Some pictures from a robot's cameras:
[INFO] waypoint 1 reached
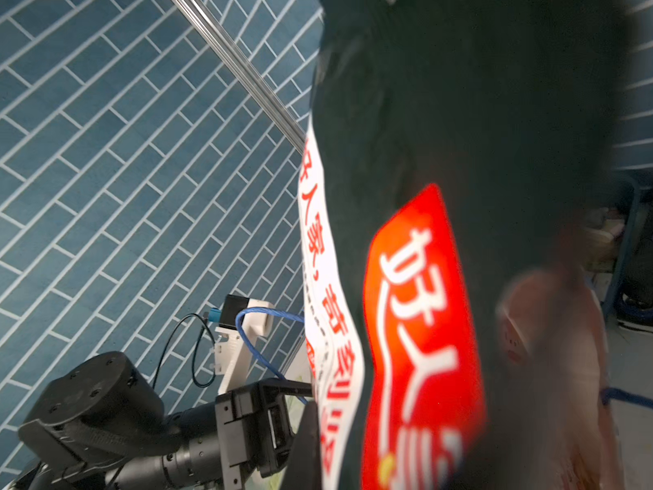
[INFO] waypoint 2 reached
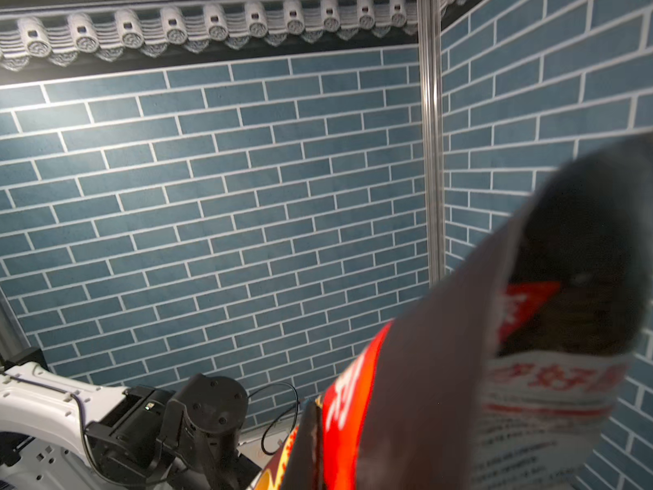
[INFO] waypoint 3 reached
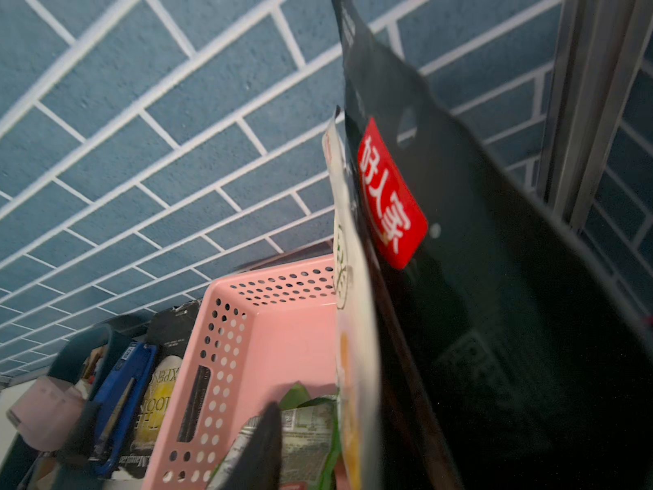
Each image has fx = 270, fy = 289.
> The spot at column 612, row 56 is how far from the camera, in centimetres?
18.3 centimetres
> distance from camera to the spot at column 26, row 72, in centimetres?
18.7 centimetres
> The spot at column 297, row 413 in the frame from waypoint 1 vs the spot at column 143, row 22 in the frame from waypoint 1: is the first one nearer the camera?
yes
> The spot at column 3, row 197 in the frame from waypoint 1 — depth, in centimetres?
43.6 centimetres
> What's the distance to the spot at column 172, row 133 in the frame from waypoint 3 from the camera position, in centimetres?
22.8 centimetres
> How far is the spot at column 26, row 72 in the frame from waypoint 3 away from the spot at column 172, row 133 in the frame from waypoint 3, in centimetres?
9.4 centimetres
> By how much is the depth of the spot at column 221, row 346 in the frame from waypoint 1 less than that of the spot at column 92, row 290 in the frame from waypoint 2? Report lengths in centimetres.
32.4 centimetres
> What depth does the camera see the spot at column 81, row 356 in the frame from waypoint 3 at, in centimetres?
47.7 centimetres
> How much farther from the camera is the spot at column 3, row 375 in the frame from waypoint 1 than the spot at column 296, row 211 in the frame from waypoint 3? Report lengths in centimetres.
13.3 centimetres
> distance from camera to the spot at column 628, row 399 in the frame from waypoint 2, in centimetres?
41.9 centimetres
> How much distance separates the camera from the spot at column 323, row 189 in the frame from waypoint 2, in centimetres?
67.4 centimetres
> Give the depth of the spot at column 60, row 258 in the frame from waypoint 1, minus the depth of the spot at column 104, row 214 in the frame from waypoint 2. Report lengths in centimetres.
-7.6 centimetres
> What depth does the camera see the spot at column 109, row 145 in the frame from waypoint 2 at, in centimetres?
53.3 centimetres
